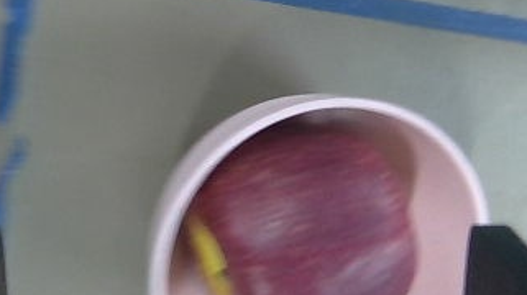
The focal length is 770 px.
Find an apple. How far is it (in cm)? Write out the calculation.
Location: (301, 240)
Edges: (211, 292), (402, 178)
Size in the image = sqrt((402 - 211)^2 + (292 - 178)^2) = 222 px
Actual size: about 7.3 cm
Distance from the camera = focal length * actual size / size in the image = 770 * 7.3 / 222 = 25.3 cm
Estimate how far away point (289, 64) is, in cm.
29.5
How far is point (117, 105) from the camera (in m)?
0.283
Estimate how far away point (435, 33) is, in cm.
30.6
